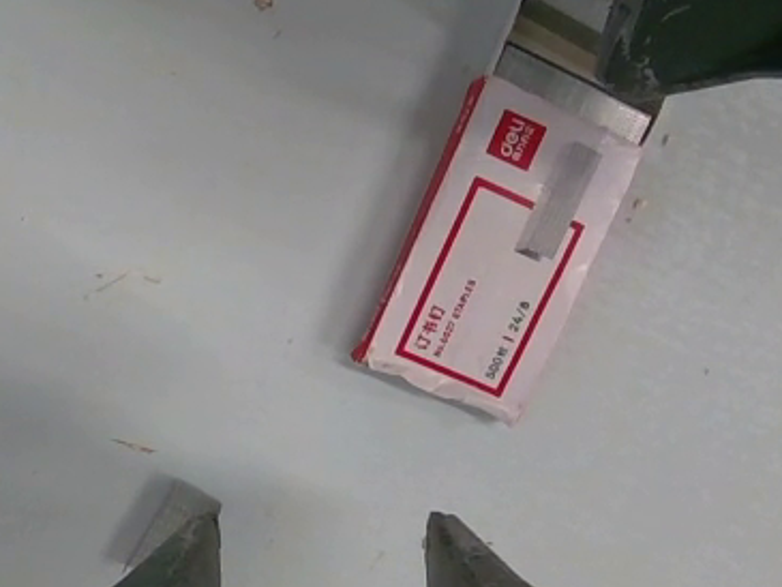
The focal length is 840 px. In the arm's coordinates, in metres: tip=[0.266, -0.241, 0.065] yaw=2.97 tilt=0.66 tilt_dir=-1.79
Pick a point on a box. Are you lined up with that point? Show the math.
Box: at (530, 185)
Where the gripper would land if lowered straight down: (314, 433)
Offset right in the image ≈ 0.046 m
Offset up in the image ≈ 0.058 m
Image right, in the arm's axes = (cos(yaw), sin(yaw)) = (cos(2.97), sin(2.97)) = (-0.985, 0.171)
Image up, in the arm's axes = (-sin(yaw), cos(yaw)) = (-0.171, -0.985)
Move = offset right · image right + offset up · image up = 0.046 · (-0.985, 0.171) + 0.058 · (-0.171, -0.985) = (-0.055, -0.049) m
New position = tip + move = (0.266, -0.241) + (-0.055, -0.049) = (0.211, -0.290) m
Length of the move = √((-0.055)² + (-0.049)²) = 0.074 m
Lined up (within 0.02 m)? 0.074 ≥ 0.02, so no
